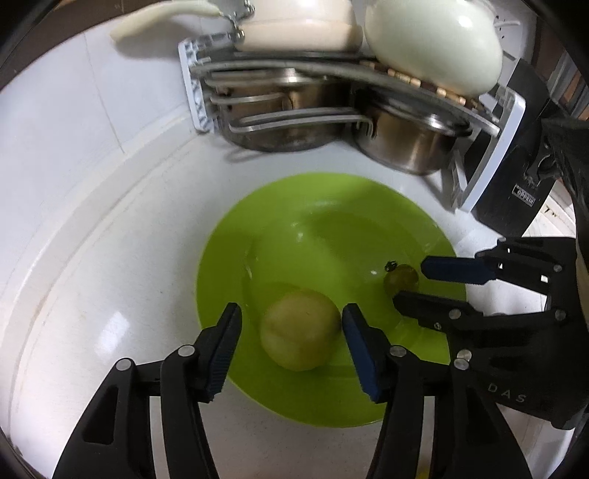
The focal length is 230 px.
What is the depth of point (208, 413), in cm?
12.0
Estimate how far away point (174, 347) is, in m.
0.15
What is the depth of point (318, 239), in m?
0.20
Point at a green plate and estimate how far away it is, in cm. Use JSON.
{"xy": [326, 233], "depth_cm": 19.9}
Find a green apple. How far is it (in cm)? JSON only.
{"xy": [301, 326], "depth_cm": 10.9}
